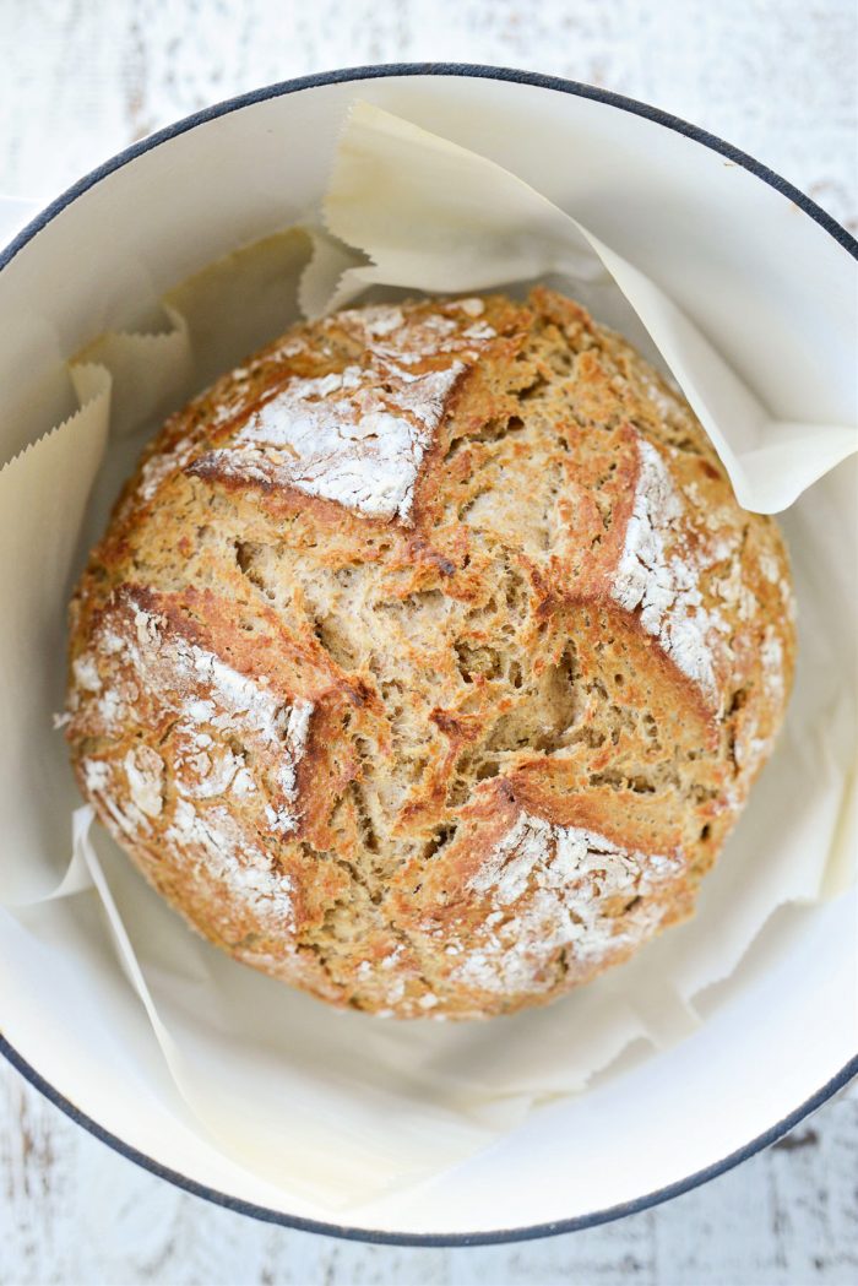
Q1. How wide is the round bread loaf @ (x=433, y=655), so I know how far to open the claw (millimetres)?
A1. Around 195 millimetres, I'd say.

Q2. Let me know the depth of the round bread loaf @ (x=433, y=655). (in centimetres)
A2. It's roughly 48.9 centimetres from the lens.

